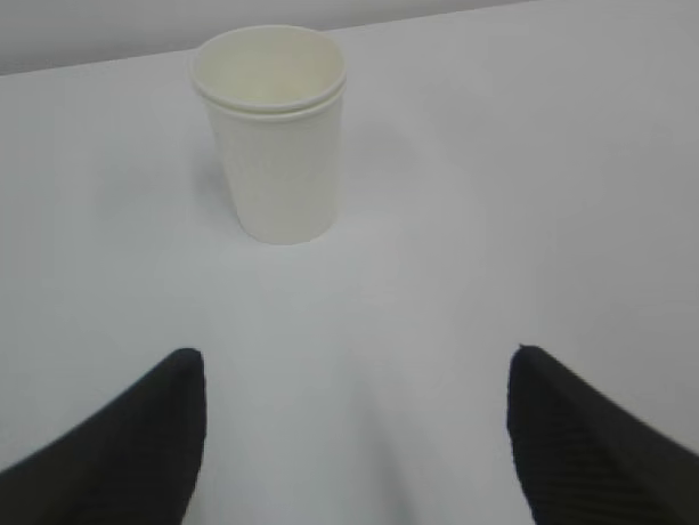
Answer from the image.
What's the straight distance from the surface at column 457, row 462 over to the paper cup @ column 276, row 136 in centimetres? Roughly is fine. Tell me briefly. It comes to 14 centimetres.
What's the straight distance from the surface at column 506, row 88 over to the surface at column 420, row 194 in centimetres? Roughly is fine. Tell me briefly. It comes to 14 centimetres.
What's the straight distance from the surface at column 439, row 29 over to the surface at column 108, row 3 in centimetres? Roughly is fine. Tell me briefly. It comes to 26 centimetres.
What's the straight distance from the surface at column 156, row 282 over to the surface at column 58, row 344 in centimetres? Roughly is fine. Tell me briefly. It comes to 5 centimetres.
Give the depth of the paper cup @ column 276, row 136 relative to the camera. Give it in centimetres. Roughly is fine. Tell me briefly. Roughly 23 centimetres.
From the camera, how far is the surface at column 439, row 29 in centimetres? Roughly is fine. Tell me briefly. 46 centimetres.
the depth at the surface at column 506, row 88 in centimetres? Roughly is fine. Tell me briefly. The surface at column 506, row 88 sits about 40 centimetres away.
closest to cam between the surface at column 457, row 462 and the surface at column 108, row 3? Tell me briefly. It looks like the surface at column 457, row 462 is nearer.
